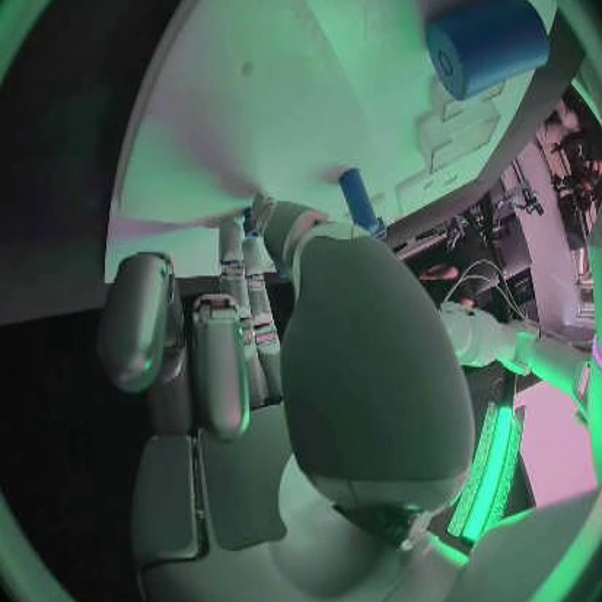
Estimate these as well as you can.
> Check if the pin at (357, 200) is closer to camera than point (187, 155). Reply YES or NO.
NO
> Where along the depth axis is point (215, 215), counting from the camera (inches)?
4.6 inches
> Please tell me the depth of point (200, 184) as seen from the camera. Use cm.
8.7 centimeters
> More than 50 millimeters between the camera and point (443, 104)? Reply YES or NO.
YES
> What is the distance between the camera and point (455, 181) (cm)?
21.8 centimeters
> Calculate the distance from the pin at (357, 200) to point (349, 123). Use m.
0.040 meters
